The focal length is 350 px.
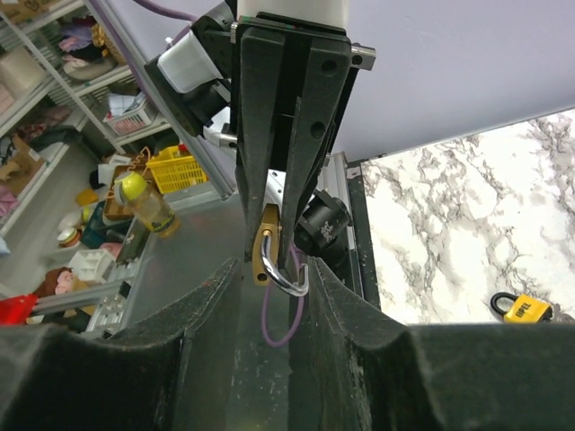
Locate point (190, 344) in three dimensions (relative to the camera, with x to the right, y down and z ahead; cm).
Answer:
(-1.9, 2.4, 6.6)

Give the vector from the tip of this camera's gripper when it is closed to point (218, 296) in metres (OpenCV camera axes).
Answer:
(-0.014, 0.002, -0.051)

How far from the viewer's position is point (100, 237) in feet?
6.896

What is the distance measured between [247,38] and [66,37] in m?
2.392

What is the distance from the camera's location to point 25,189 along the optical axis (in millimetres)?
1857

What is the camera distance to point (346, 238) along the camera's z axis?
63.7cm

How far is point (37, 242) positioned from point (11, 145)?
2.235 ft

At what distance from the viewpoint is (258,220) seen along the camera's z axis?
199mm

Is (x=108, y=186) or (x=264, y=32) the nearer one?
(x=264, y=32)

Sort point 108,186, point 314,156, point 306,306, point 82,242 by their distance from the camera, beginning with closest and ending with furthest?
1. point 314,156
2. point 306,306
3. point 82,242
4. point 108,186

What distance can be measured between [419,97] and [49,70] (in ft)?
7.382

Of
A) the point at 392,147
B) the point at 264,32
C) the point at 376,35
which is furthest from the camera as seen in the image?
the point at 392,147

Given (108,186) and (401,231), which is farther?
(108,186)

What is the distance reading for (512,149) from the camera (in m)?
0.653

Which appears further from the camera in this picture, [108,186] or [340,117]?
[108,186]

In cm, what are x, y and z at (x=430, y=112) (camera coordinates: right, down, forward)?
(29.7, -22.1, 74.0)

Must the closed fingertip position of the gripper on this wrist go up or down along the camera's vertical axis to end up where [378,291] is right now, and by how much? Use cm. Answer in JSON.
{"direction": "down", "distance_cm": 9.9}

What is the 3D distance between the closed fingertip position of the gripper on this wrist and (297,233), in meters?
0.395

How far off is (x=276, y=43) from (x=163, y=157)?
2075 mm

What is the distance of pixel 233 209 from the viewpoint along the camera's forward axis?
0.833 metres

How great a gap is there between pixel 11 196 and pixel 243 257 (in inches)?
66.69

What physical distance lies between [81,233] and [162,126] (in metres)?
0.845

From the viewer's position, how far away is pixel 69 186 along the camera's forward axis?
2.568 m

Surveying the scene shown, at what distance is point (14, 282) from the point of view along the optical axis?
2025mm

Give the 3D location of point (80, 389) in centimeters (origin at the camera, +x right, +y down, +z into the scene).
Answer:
(-2.1, 1.7, 3.5)

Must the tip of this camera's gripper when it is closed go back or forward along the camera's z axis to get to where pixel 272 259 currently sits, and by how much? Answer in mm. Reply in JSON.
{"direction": "forward", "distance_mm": 31}

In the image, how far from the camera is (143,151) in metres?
2.245
